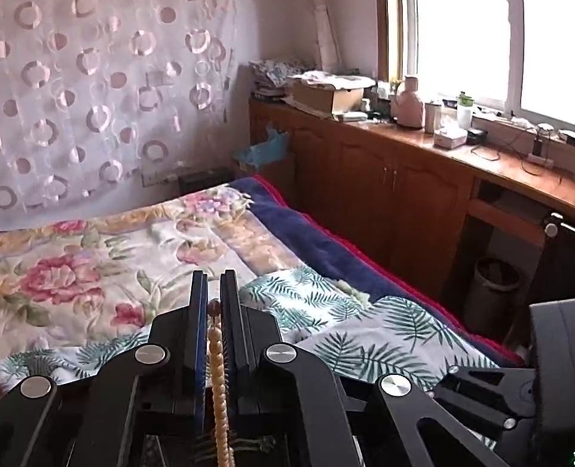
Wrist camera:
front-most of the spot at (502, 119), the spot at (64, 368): The spot at (64, 368).
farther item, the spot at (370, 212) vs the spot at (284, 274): The spot at (370, 212).
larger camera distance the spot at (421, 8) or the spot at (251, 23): The spot at (251, 23).
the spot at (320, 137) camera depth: 1.85m.
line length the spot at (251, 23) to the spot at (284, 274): 1.71m.
